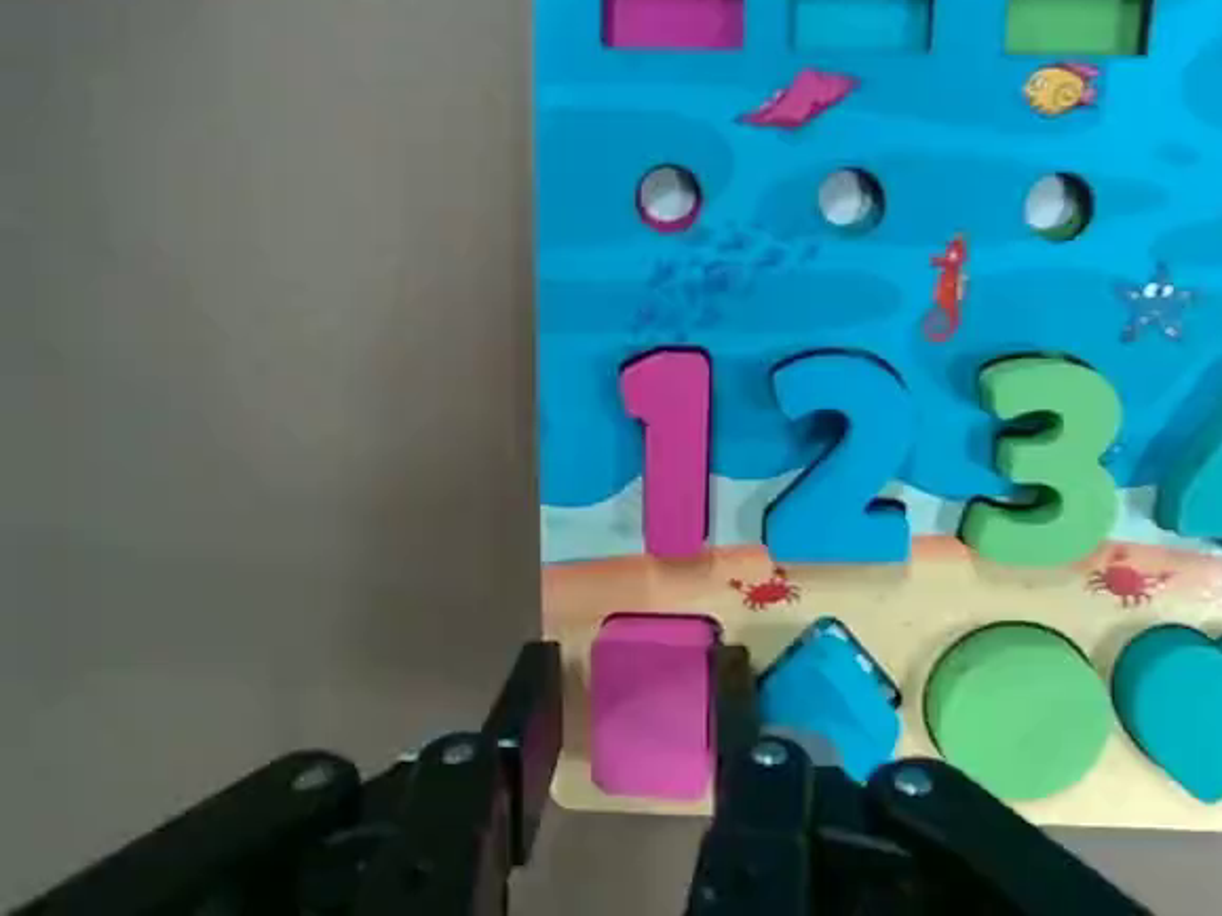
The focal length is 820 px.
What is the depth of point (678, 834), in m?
0.176
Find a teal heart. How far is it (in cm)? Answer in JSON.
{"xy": [1220, 710], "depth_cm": 15.4}
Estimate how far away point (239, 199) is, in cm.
15.2
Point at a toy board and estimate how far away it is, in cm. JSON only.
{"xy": [940, 235], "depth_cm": 14.5}
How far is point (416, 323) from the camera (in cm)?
15.5
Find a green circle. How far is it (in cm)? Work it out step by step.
Pixel: (1016, 699)
Opposite edges: (946, 655), (1094, 763)
Size in pixels = √((1094 - 946)² + (763 - 655)²) = 183 px
Real size ≈ 3.6 cm
Depth = focal length × real size / size in pixels = 820 × 3.6 / 183 = 16.1 cm
